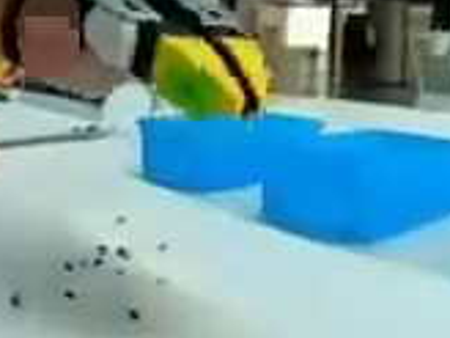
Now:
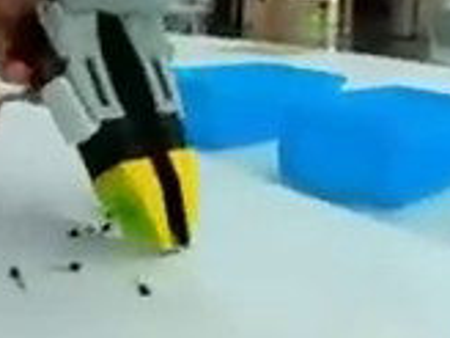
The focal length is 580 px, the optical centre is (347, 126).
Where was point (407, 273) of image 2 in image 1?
[382, 300]
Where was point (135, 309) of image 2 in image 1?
[128, 334]
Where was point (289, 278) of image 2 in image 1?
[271, 307]
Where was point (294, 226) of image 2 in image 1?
[277, 261]
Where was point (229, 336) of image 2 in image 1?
out of view
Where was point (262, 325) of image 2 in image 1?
out of view
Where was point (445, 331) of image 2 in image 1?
out of view
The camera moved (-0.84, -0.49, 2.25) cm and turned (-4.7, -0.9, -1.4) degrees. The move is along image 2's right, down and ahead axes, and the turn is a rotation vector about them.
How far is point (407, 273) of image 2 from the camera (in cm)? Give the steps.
Same point in image 1: (382, 300)
Lens distortion: too large to triangulate
Estimated depth ≈ 27.8 cm
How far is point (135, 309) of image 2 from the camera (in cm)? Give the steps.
Same point in image 1: (128, 334)
Lens distortion: too large to triangulate
Estimated depth ≈ 22.1 cm
